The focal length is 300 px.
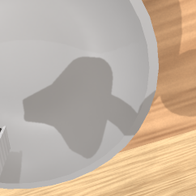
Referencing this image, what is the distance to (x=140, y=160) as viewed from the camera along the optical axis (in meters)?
0.146

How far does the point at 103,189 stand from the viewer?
0.511 ft

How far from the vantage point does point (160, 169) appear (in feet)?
0.491

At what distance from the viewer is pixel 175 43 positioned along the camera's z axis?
112 millimetres

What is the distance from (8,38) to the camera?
0.104 m

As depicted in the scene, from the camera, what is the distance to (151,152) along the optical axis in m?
0.143

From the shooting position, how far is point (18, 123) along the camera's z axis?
0.124 m
